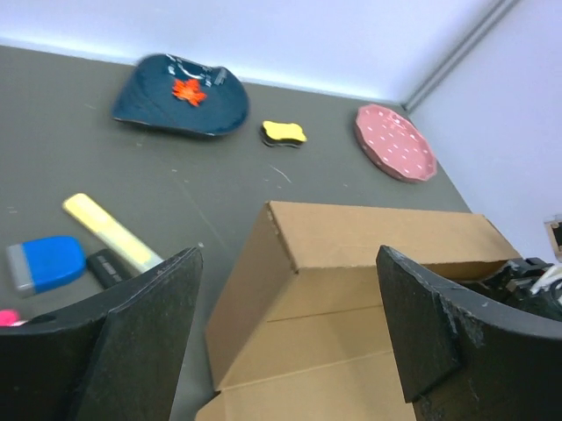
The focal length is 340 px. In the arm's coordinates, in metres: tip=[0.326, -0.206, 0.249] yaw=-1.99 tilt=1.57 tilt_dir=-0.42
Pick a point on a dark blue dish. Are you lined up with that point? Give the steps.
Dark blue dish: at (147, 101)
Where the gripper would land if lowered straight down: (177, 377)
Offset right in the image ≈ -0.116 m
Offset up in the image ≈ 0.319 m
Image right, in the arm's axes = (cos(yaw), sin(yaw)) = (cos(-1.99), sin(-1.99)) = (-0.407, -0.913)
Image up, in the arm's axes = (-sin(yaw), cos(yaw)) = (0.913, -0.407)
Move = offset right × image right + offset up × image up = -0.116 × (-0.407, -0.913) + 0.319 × (0.913, -0.407) = (0.338, -0.024) m
Target = tip + move = (0.326, -0.206) + (0.338, -0.024) = (0.664, -0.230) m
Length of the move = √(0.338² + (-0.024)²) = 0.339 m
Lined up (within 0.02 m)? 0.339 ≥ 0.02, so no
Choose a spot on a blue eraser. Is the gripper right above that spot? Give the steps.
Blue eraser: at (47, 263)
Where the gripper would land if lowered straight down: (177, 377)
Offset right in the image ≈ -0.133 m
Offset up in the image ≈ 0.070 m
Image right, in the arm's axes = (cos(yaw), sin(yaw)) = (cos(-1.99), sin(-1.99)) = (-0.407, -0.913)
Image up, in the arm's axes = (-sin(yaw), cos(yaw)) = (0.913, -0.407)
Move = offset right × image right + offset up × image up = -0.133 × (-0.407, -0.913) + 0.070 × (0.913, -0.407) = (0.118, 0.093) m
Target = tip + move = (0.326, -0.206) + (0.118, 0.093) = (0.444, -0.113) m
Length of the move = √(0.118² + 0.093²) = 0.150 m
Lined up (within 0.02 m)? 0.150 ≥ 0.02, so no
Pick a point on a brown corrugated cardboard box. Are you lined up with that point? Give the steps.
Brown corrugated cardboard box: at (299, 346)
Where the gripper would land if lowered straight down: (177, 377)
Offset right in the image ≈ 0.110 m
Offset up in the image ≈ 0.037 m
Image right, in the arm's axes = (cos(yaw), sin(yaw)) = (cos(-1.99), sin(-1.99)) = (-0.407, -0.913)
Image up, in the arm's axes = (-sin(yaw), cos(yaw)) = (0.913, -0.407)
Move = offset right × image right + offset up × image up = 0.110 × (-0.407, -0.913) + 0.037 × (0.913, -0.407) = (-0.011, -0.115) m
Target = tip + move = (0.326, -0.206) + (-0.011, -0.115) = (0.315, -0.321) m
Length of the move = √((-0.011)² + (-0.115)²) = 0.116 m
Lined up (within 0.02 m)? 0.116 ≥ 0.02, so no
